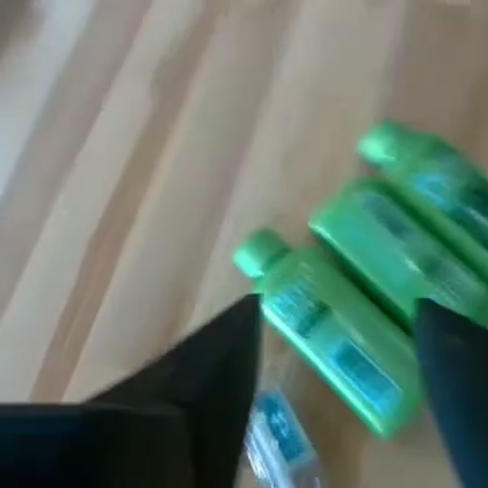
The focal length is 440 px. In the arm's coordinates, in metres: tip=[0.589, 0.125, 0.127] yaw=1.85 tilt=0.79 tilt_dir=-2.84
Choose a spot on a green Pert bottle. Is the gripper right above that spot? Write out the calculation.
Green Pert bottle: pixel (343, 334)
Spot straight below the gripper: (330, 370)
Gap right in the image ≈ 0.006 m
Gap up in the image ≈ 0.013 m
Image right, in the arm's axes = (cos(yaw), sin(yaw)) = (cos(1.85), sin(1.85)) = (-0.276, 0.961)
Image up, in the arm's axes = (-sin(yaw), cos(yaw)) = (-0.961, -0.276)
Move = gap right * image right + gap up * image up = 0.006 * (-0.276, 0.961) + 0.013 * (-0.961, -0.276) = (-0.014, 0.002) m
New position = tip + move = (0.589, 0.125) + (-0.014, 0.002) = (0.575, 0.127) m
Distance to move = sqrt((-0.014)^2 + 0.002^2) = 0.014 m
Lined up (within 0.02 m)? 0.014 < 0.02, so yes
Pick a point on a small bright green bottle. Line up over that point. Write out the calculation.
Small bright green bottle: pixel (410, 269)
Spot straight below the gripper: (330, 370)
Gap right in the image ≈ 0.034 m
Gap up in the image ≈ 0.039 m
Image right, in the arm's axes = (cos(yaw), sin(yaw)) = (cos(1.85), sin(1.85)) = (-0.276, 0.961)
Image up, in the arm's axes = (-sin(yaw), cos(yaw)) = (-0.961, -0.276)
Move = gap right * image right + gap up * image up = 0.034 * (-0.276, 0.961) + 0.039 * (-0.961, -0.276) = (-0.047, 0.022) m
New position = tip + move = (0.589, 0.125) + (-0.047, 0.022) = (0.542, 0.147) m
Distance to move = sqrt((-0.047)^2 + 0.022^2) = 0.052 m
Lined up to begin with (within 0.02 m)? 0.052 >= 0.02, so no
